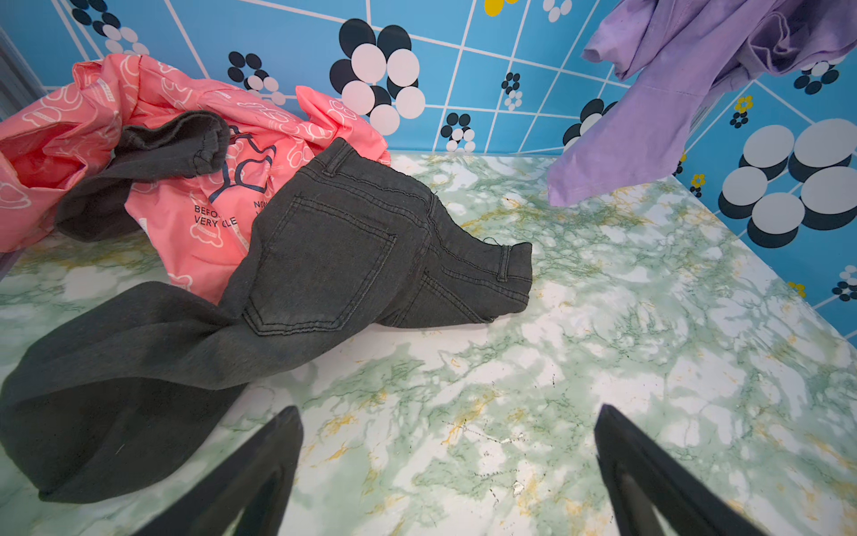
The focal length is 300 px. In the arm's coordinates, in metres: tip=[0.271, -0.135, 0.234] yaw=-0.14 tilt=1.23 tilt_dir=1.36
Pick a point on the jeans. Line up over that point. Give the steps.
Jeans: at (353, 250)
Where the gripper would land: (386, 509)
Offset right in the picture ≈ -0.063 m
Offset up in the picture ≈ 0.190 m
Picture right, in the arm's axes = (cos(yaw), sin(yaw)) = (cos(-0.14), sin(-0.14)) = (0.990, -0.140)
Picture up, in the arm's axes = (-sin(yaw), cos(yaw)) = (0.140, 0.990)
Move = offset right × picture right + offset up × picture up = -0.063 × (0.990, -0.140) + 0.190 × (0.140, 0.990) = (-0.036, 0.197) m
Goal = tip + move = (0.271, -0.135) + (-0.036, 0.197) = (0.235, 0.062) m
Length of the move = √((-0.036)² + 0.197²) = 0.200 m
Lined up already (within 0.02 m)? 0.200 ≥ 0.02, so no
